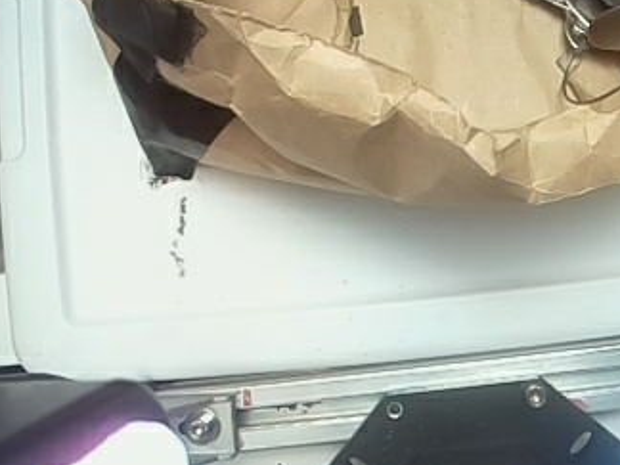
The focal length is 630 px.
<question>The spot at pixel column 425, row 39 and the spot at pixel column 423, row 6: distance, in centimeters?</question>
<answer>1.6 centimeters</answer>
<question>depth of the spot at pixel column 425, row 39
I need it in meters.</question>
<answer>0.284 meters</answer>
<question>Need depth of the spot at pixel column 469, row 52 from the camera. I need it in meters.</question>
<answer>0.282 meters</answer>
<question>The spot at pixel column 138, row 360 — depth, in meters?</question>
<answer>0.321 meters</answer>
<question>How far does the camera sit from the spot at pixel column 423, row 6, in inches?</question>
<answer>11.2 inches</answer>
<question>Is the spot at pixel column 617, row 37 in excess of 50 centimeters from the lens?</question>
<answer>no</answer>
